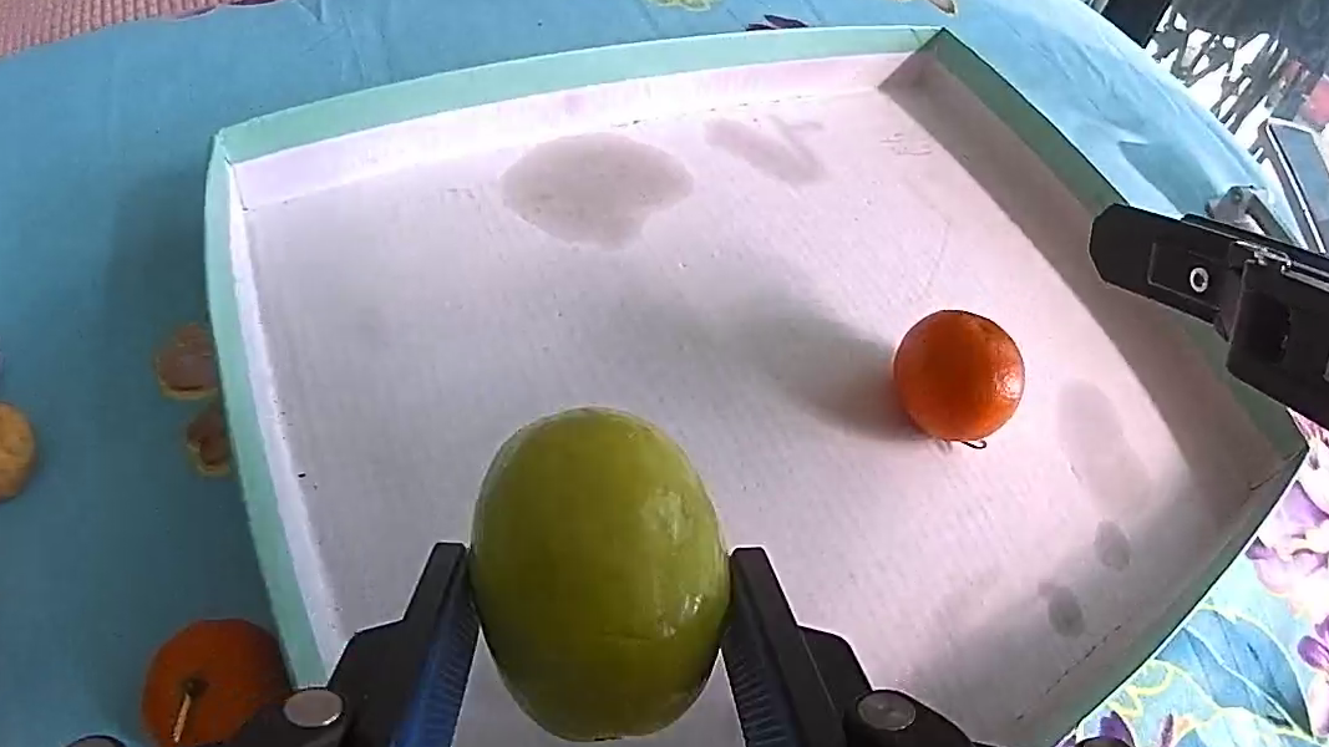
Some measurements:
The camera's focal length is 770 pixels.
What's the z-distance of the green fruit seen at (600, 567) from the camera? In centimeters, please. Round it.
9 cm
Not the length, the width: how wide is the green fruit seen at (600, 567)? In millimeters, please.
35 mm
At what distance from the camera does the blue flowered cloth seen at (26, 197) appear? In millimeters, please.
211 mm
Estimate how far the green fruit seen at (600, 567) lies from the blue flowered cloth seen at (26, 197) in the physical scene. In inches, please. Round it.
10 in
